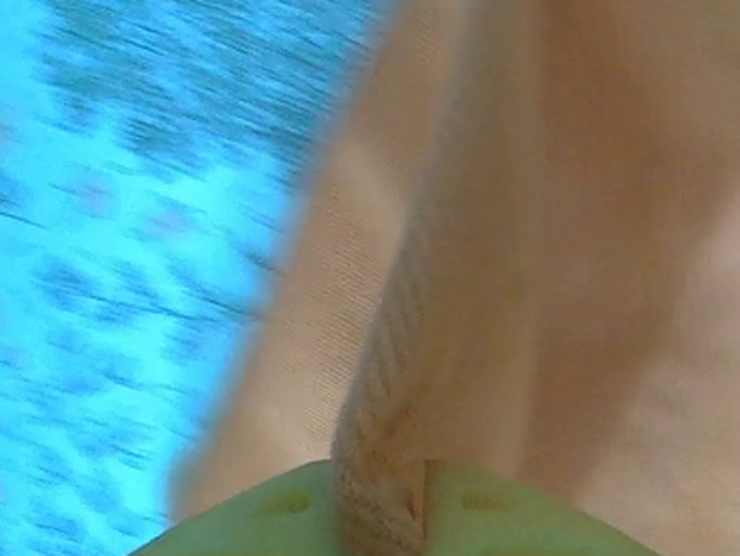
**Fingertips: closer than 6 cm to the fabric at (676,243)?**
No.

